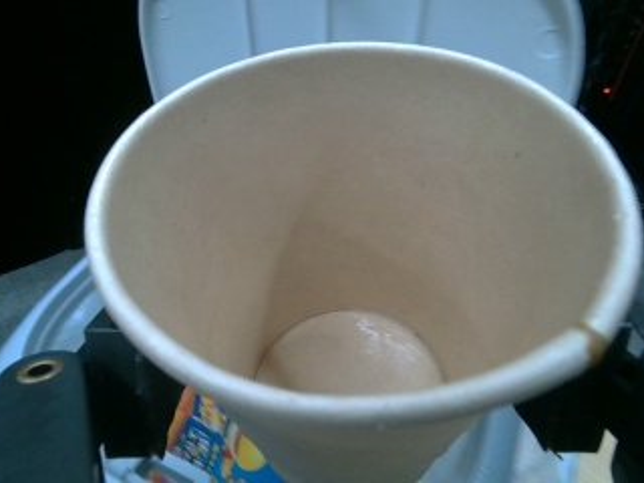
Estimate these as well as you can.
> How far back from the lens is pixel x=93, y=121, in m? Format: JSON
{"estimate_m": 1.148}
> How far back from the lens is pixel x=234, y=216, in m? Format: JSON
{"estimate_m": 0.102}
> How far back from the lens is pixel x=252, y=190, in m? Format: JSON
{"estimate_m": 0.104}
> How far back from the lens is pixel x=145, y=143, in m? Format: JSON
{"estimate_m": 0.076}
